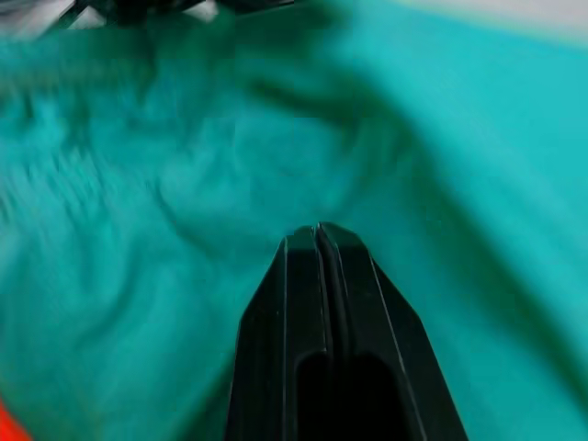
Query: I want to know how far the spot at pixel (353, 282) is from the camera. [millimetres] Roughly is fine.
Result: About 67 millimetres
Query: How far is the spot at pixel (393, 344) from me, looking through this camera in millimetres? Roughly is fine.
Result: About 58 millimetres
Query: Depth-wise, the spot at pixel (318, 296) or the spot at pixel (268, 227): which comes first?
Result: The spot at pixel (318, 296)
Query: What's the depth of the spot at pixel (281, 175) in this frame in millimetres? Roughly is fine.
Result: About 113 millimetres
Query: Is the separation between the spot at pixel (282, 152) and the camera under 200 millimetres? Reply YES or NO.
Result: YES
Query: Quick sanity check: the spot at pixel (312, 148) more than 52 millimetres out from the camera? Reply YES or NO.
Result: YES
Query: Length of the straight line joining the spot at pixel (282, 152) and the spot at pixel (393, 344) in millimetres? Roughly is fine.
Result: About 74 millimetres
